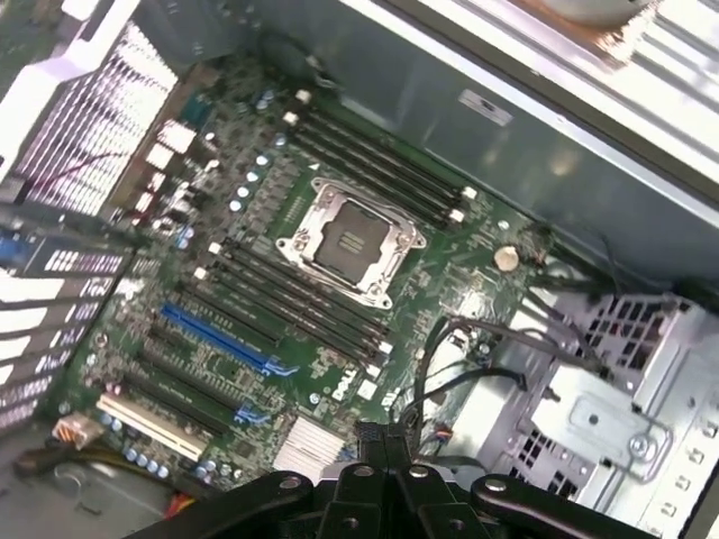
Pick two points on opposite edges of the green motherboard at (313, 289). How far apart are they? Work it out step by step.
Physical span ≈ 30.9 cm
Edge pixels: (211, 484), (394, 138)
Span in the image = sqrt((394 - 211)^2 + (484 - 138)^2) = 391 px
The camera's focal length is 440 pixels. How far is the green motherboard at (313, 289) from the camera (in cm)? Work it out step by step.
Distance from the camera = focal length * physical span / span in the image = 440 * 30.9 / 391 = 34.8 cm
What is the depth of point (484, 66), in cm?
20.8
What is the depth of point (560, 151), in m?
0.233
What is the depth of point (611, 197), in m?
0.251
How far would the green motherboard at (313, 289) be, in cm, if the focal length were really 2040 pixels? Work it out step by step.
Distance from the camera = focal length * physical span / span in the image = 2040 * 30.9 / 391 = 161.2 cm
